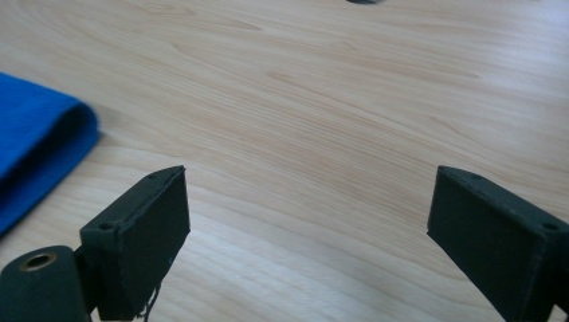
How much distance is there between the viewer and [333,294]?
0.126 meters

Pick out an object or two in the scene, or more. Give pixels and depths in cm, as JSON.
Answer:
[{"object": "cloth", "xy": [34, 144], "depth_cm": 16.3}]

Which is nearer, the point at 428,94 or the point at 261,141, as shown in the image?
the point at 261,141

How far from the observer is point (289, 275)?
131mm

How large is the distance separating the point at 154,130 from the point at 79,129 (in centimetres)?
4.6

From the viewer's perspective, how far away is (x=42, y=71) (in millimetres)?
225

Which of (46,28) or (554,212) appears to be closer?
(554,212)

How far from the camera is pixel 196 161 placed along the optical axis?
0.170 meters

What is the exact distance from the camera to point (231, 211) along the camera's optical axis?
5.93 inches

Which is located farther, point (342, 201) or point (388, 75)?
point (388, 75)

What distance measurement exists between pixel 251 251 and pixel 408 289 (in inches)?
2.83

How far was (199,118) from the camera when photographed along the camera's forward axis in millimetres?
191

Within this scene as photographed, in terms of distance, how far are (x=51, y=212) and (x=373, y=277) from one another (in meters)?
0.166

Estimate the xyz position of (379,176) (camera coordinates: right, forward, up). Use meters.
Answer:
(0.053, 0.162, -0.009)

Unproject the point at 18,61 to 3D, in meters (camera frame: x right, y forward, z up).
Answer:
(-0.215, 0.234, 0.081)

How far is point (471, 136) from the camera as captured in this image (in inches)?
7.00

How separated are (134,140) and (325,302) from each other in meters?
0.144

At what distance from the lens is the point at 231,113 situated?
0.635 ft
